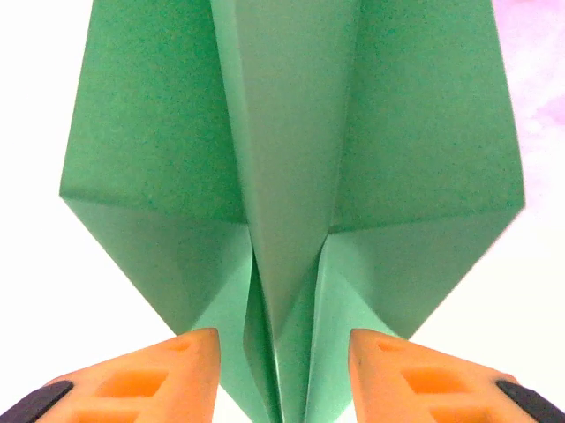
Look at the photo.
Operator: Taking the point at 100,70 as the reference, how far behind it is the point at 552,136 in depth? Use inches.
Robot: 1.1 inches farther.
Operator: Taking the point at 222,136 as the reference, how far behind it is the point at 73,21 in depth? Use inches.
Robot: 0.8 inches farther.
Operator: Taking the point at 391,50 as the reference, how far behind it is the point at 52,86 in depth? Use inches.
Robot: 1.1 inches farther.
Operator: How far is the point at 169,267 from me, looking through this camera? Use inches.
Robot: 3.5 inches.
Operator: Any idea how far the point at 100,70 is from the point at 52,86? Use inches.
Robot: I get 2.0 inches.
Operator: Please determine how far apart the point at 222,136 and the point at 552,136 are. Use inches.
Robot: About 3.8 inches apart.
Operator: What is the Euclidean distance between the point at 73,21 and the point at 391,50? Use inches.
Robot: Roughly 3.8 inches.
